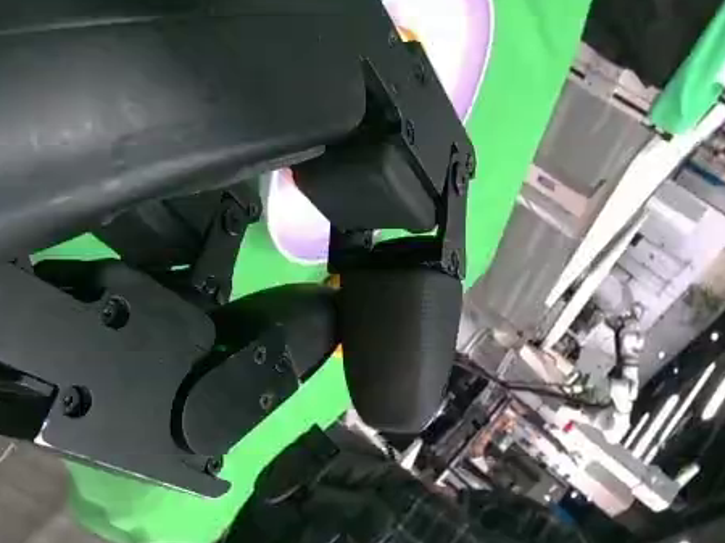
How far into the scene is point column 679, row 108, counting from the camera? In cm, please.

Approximately 106 centimeters.

Which is closest to the camera between point column 276, row 223 and point column 574, row 421?

Point column 276, row 223.

How much distance separates the camera from point column 472, row 350? In cm, please.

Approximately 291 centimeters.

What distance separates point column 616, row 427 from the camera? In cm, please.

Approximately 280 centimeters.

Checking: how far is point column 505, row 39 from my camera right now? In cm, please.

Approximately 50 centimeters.

What depth would a depth sensor at the camera report for point column 529, row 224? In cm, please.

Approximately 169 centimeters.

